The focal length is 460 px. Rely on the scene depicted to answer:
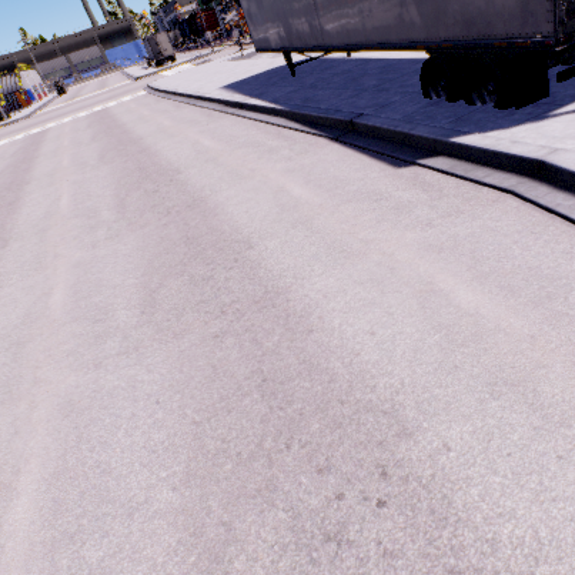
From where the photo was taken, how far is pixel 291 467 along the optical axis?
3049mm

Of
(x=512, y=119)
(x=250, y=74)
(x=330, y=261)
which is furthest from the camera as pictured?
(x=250, y=74)

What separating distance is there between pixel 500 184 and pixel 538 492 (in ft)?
12.2

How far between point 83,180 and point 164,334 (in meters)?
9.65

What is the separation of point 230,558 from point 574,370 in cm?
240

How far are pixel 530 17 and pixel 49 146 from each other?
21929mm

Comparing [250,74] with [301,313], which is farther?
[250,74]

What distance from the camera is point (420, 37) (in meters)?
7.63

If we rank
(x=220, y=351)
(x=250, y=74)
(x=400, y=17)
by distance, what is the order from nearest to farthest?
1. (x=220, y=351)
2. (x=400, y=17)
3. (x=250, y=74)

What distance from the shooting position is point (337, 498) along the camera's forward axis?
9.06ft

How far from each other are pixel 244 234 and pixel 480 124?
12.3 feet

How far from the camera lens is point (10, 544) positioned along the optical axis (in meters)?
3.34

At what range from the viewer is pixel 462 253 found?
434 cm

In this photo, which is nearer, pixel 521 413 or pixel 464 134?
pixel 521 413

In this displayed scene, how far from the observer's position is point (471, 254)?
4270 mm

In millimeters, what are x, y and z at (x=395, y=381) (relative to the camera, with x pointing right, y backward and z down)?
(800, -3323, 678)

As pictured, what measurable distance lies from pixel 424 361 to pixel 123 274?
4.63m

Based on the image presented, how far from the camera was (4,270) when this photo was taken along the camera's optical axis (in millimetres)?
8343

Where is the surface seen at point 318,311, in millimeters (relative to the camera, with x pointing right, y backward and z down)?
(311, -4337, 219)

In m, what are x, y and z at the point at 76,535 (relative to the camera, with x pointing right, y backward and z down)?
(-1.36, -3.21, 1.60)

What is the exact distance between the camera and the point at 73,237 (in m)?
8.72

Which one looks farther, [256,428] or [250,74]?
[250,74]

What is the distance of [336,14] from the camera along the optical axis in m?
10.2
